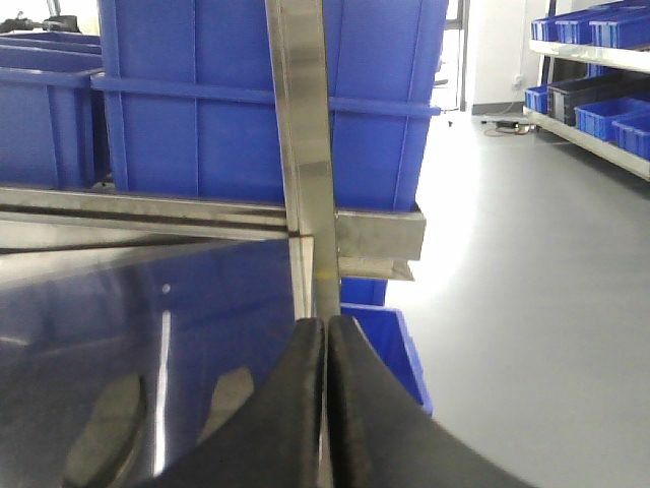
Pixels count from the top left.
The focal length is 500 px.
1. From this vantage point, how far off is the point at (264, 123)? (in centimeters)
69.2 cm
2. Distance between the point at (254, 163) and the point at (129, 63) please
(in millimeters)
207 mm
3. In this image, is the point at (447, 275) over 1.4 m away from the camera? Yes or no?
yes
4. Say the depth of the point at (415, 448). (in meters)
0.066 m
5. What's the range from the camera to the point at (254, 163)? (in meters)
0.717 m
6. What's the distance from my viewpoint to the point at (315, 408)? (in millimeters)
83 mm
